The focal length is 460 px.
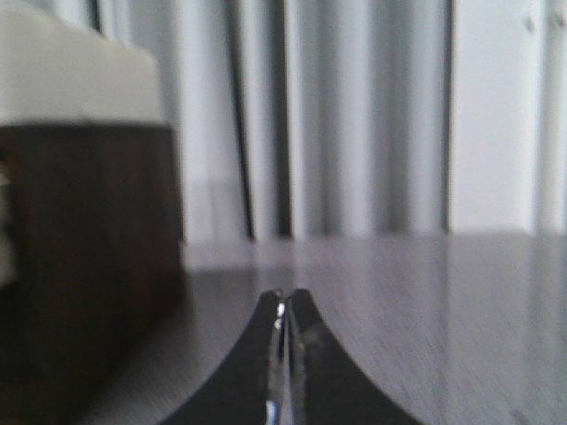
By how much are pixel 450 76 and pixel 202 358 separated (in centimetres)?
63.1

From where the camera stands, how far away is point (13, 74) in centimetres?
27.3

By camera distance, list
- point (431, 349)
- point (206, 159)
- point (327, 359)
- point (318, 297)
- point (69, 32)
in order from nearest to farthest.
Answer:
point (327, 359), point (69, 32), point (431, 349), point (318, 297), point (206, 159)

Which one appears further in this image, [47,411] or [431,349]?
[431,349]

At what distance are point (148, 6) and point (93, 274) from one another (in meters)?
0.590

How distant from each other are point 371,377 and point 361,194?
0.469m

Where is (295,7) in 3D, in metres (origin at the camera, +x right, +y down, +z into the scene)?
(0.020, -0.335, 0.743)

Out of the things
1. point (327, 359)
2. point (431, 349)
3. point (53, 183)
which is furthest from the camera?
point (431, 349)

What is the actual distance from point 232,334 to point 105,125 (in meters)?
0.228

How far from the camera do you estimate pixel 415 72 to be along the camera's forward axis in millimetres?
777

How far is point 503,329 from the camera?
434 mm

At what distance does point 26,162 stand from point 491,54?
28.86 inches

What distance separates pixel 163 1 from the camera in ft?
2.537

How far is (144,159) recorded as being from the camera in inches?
16.33

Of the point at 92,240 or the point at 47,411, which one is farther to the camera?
the point at 92,240

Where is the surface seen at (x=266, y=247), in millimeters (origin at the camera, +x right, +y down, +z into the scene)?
(-29, 59, 778)

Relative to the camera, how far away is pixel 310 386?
0.073 meters

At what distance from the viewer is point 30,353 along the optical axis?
0.282 meters

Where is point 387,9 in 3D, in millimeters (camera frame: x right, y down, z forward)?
(178, -349, 780)

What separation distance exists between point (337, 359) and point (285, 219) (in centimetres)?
75.5

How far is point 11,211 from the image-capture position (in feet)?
0.872

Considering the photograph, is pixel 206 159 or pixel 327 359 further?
pixel 206 159

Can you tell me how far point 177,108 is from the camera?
30.74 inches
